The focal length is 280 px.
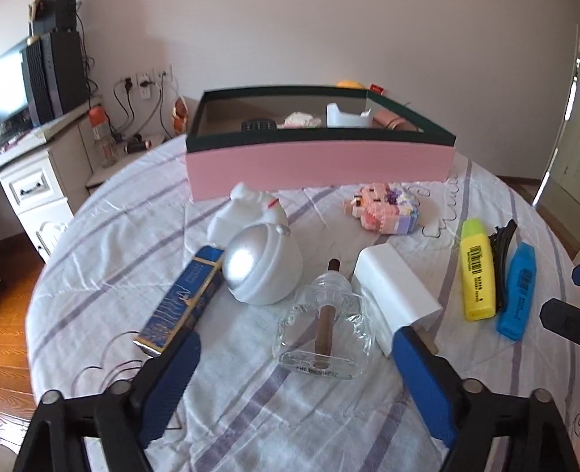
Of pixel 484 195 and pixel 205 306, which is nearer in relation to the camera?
pixel 205 306

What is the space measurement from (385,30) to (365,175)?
137.7 cm

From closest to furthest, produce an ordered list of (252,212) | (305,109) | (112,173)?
1. (252,212)
2. (305,109)
3. (112,173)

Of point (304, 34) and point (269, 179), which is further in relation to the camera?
point (304, 34)

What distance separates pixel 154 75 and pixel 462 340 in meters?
1.395

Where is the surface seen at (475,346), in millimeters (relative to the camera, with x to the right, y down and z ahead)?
(112, 64, 128)

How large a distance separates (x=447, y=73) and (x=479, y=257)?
5.671ft

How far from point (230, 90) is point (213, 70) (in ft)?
3.012

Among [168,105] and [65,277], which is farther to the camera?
[168,105]

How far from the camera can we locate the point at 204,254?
0.167 m

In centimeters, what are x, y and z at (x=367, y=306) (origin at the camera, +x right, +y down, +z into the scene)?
(4.1, 3.7, 13.8)

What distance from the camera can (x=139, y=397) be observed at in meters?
0.059

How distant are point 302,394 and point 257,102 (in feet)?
1.363

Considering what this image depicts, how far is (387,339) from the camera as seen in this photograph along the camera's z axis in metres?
0.125

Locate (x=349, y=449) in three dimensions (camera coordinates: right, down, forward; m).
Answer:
(0.025, 0.092, 0.091)

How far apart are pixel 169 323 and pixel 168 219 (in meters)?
0.114

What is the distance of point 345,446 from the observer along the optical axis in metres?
0.092

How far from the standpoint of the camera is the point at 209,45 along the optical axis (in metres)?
0.994

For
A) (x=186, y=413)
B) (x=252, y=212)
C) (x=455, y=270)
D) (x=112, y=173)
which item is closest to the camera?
(x=186, y=413)

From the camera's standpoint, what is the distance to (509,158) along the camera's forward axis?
5.970ft

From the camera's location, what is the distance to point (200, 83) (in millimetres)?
1104

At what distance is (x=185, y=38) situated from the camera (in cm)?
93.9

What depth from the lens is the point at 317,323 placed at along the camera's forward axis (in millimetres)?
140
